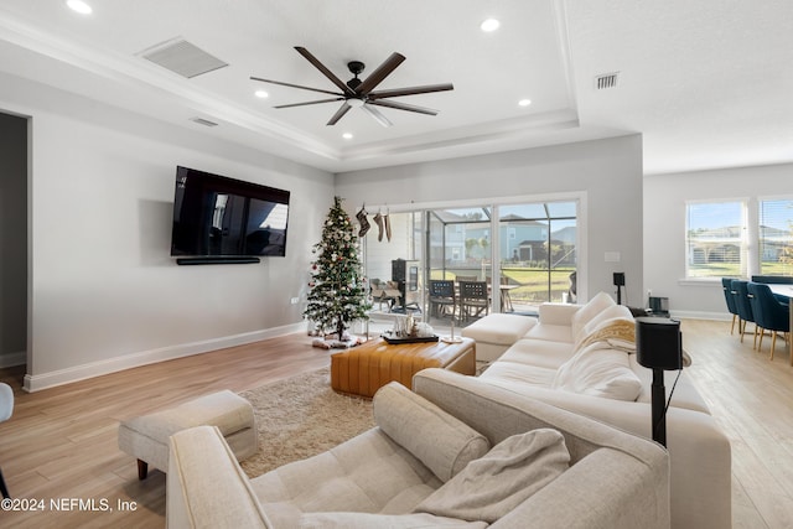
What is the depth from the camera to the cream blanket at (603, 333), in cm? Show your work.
Edge pixels: (579, 343), (635, 344)
Real span parallel to the image plane ≈ 33.0 cm
Span in the image = √((635 - 579)² + (344 - 343)²) = 56 px
Focal length ≈ 380 px
Depth = focal length · real span / span in the image = 380 · 33.0 / 56 = 223.9 cm
